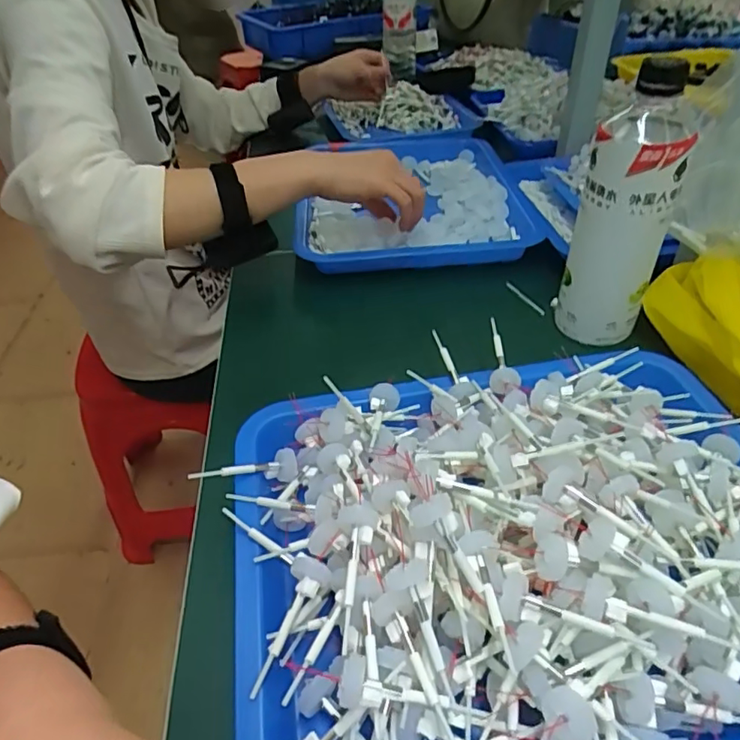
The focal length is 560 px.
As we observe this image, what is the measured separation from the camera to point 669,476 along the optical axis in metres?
0.31

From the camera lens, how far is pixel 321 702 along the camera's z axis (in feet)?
0.89

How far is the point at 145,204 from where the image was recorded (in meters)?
0.48

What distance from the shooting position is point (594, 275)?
46.3cm

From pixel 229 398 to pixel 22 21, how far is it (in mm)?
408

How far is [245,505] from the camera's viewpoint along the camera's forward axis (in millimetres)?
338

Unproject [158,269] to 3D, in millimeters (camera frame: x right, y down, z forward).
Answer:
(-274, -130, 727)

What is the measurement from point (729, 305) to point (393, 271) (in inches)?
11.87

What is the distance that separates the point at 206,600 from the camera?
34.9 cm

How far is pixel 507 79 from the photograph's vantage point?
1.03 metres

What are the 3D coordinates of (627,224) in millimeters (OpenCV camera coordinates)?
(192, -108, 418)

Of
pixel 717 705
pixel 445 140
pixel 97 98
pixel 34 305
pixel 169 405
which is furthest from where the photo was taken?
pixel 34 305

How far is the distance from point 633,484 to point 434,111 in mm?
787

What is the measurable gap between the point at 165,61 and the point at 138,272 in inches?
10.70

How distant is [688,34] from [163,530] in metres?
1.59

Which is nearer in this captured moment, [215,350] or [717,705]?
[717,705]

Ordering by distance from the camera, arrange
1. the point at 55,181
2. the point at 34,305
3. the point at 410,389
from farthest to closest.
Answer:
1. the point at 34,305
2. the point at 55,181
3. the point at 410,389

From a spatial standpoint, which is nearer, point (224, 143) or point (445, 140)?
point (445, 140)

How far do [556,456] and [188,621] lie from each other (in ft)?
0.81

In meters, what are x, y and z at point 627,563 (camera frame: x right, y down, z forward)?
(0.118, 0.089, 0.257)

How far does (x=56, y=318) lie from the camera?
185.8cm

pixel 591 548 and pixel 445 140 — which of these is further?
pixel 445 140

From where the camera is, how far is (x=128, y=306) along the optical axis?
755 millimetres
